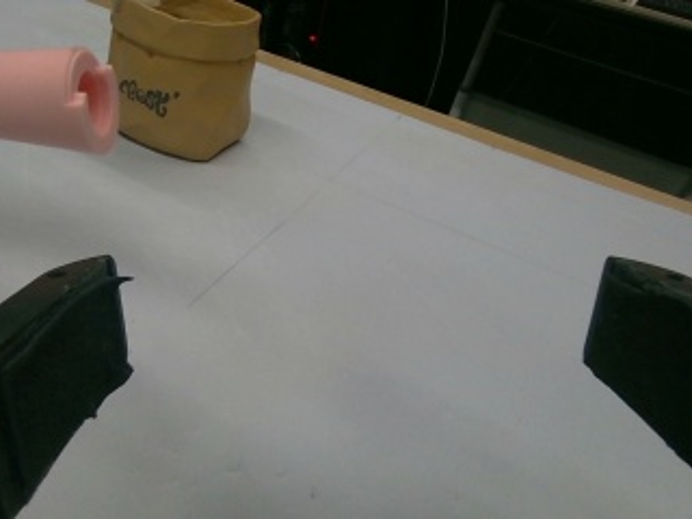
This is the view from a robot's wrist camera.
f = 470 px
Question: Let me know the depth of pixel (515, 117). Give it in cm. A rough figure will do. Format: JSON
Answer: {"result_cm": 164}

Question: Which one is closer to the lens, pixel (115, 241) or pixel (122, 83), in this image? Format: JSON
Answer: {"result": "pixel (115, 241)"}

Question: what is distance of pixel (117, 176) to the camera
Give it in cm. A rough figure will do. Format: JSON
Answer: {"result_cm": 24}

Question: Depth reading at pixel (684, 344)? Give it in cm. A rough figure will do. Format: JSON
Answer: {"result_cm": 7}

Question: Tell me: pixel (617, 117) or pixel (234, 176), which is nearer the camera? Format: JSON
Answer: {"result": "pixel (234, 176)"}

